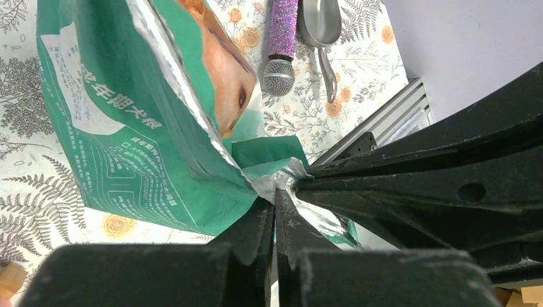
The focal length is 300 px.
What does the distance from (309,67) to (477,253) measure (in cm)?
45.8

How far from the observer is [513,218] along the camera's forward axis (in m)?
0.107

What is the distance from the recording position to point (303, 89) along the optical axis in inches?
21.12

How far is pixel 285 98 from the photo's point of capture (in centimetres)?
51.9

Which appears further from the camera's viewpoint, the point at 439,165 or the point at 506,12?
the point at 506,12

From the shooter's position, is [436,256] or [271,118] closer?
[436,256]

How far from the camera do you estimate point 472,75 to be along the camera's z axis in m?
0.616

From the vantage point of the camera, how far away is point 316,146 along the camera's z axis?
56.3 centimetres

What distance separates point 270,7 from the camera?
48.9 cm

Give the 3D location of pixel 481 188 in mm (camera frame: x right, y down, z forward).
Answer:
(74, 12, 104)

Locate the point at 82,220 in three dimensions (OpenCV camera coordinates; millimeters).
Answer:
(-234, 84, 378)

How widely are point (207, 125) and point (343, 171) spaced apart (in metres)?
0.066

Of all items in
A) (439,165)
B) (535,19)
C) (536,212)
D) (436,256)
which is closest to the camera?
(436,256)

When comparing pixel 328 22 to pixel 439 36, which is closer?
pixel 328 22

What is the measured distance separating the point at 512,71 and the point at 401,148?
60.2cm

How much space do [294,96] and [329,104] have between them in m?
0.083

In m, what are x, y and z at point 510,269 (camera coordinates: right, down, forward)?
(0.099, 0.048, 0.121)

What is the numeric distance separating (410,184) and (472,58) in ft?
2.047

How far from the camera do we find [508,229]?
0.109 metres

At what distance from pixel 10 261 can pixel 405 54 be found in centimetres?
78.5

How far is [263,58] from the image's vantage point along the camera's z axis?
0.490m

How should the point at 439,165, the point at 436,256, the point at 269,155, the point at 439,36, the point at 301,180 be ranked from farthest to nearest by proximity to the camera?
the point at 439,36, the point at 269,155, the point at 301,180, the point at 439,165, the point at 436,256

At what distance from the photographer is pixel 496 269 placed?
123 millimetres
